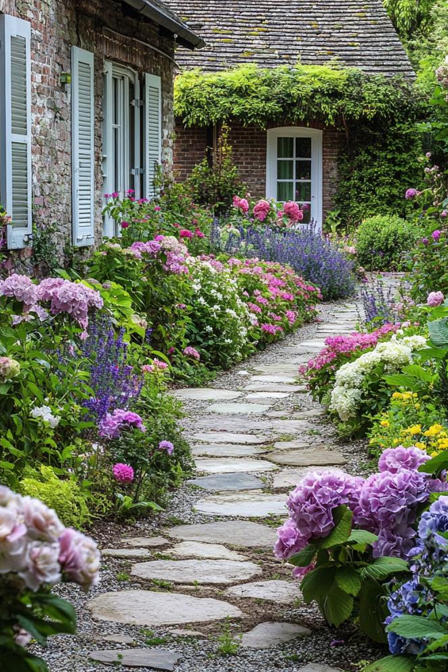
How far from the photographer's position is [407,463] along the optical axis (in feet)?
11.4

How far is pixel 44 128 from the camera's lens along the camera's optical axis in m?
8.42

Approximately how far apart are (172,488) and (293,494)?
6.84ft

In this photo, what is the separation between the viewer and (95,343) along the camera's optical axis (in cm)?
637

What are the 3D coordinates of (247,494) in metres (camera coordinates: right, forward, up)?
(0.12, 5.41, -0.83)

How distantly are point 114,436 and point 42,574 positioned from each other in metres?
3.96

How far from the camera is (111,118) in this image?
10.7 meters

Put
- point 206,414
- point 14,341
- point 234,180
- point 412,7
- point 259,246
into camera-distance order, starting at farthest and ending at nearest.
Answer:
point 412,7 → point 234,180 → point 259,246 → point 206,414 → point 14,341

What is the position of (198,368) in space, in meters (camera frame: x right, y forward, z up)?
(-0.22, 8.81, -0.28)

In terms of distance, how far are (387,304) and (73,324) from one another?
5.24 metres

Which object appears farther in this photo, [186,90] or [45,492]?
[186,90]

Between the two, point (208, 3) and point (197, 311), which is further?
point (208, 3)

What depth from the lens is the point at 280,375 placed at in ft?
29.1

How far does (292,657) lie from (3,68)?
526cm

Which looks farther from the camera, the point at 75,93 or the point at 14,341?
the point at 75,93

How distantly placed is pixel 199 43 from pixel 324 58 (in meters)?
5.72

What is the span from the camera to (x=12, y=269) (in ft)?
24.9

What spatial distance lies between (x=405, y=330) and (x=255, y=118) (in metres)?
11.3

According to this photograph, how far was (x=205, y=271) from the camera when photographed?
391 inches

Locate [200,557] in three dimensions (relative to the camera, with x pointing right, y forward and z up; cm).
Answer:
(-10, 439, -94)

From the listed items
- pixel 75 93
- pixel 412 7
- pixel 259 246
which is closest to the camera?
pixel 75 93

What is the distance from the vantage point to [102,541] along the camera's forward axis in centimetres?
459

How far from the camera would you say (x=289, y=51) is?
18.6m
